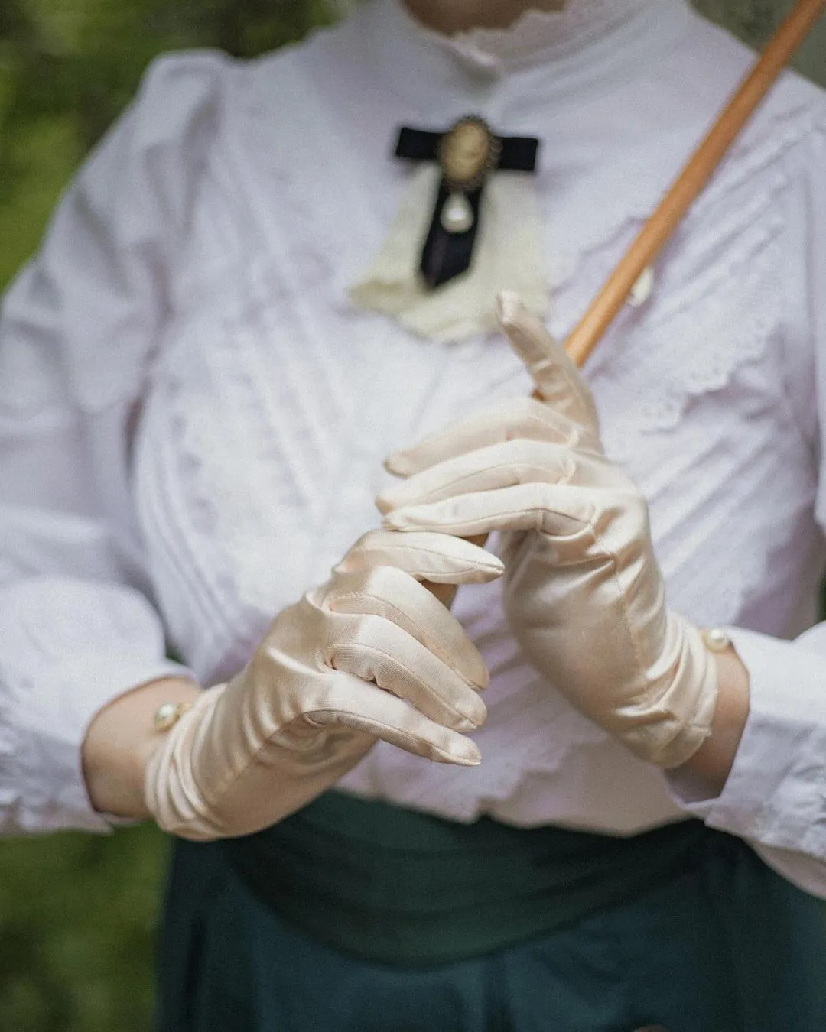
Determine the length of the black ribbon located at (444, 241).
7.2 centimetres.
